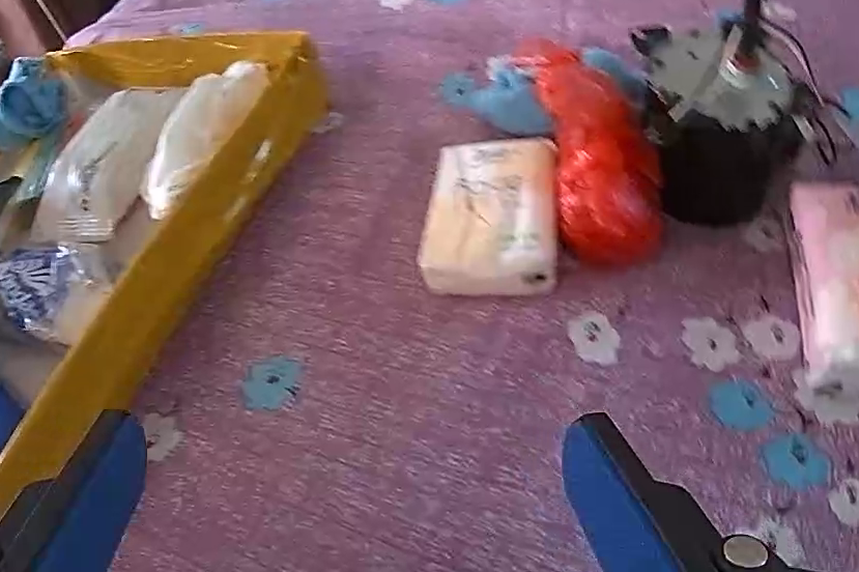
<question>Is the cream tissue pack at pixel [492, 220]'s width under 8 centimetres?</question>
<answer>yes</answer>
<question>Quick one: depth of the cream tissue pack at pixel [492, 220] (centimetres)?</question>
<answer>22.3 centimetres</answer>
